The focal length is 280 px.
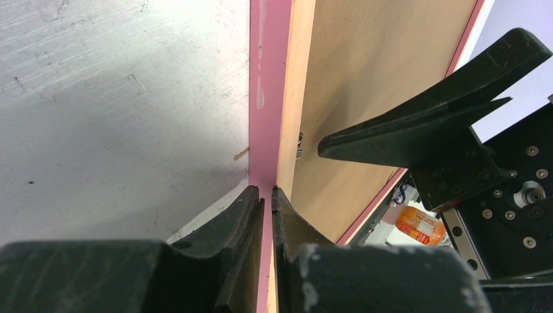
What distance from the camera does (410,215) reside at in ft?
3.377

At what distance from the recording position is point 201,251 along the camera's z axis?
0.216ft

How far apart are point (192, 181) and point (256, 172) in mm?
38

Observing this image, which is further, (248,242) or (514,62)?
(514,62)

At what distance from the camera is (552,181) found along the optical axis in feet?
0.470

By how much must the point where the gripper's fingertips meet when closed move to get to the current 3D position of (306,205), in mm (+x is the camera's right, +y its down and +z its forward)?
(31, 20, 79)

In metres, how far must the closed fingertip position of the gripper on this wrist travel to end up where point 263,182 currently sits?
0.006

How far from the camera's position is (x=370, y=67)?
0.682ft

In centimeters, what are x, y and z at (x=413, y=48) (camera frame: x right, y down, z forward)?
(13.2, -10.6, 26.6)

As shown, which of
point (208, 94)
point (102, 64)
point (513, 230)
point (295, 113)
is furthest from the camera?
point (513, 230)

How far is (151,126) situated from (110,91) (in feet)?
0.061

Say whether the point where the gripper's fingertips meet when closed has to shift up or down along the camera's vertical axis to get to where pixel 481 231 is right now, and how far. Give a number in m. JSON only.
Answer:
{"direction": "down", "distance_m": 0.026}

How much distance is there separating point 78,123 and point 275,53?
72mm

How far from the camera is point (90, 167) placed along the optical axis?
3.46 inches

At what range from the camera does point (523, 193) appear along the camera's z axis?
15.3 cm

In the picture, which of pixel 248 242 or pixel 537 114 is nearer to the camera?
pixel 248 242

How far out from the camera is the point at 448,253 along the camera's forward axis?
33 mm

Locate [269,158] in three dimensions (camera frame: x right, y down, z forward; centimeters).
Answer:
(-0.3, -0.1, 14.1)

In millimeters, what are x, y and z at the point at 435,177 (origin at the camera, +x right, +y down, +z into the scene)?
(106, 11, 185)

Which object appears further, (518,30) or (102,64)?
(518,30)

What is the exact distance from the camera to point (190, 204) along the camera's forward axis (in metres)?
0.132

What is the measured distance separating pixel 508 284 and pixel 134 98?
0.497 ft

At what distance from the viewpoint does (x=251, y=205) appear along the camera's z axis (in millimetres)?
114

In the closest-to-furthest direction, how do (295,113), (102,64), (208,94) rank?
(102,64) < (208,94) < (295,113)

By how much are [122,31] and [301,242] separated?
0.077 m

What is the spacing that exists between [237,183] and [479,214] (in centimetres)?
14.9

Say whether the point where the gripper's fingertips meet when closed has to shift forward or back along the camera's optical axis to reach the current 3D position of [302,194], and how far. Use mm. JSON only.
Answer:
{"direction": "forward", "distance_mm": 63}
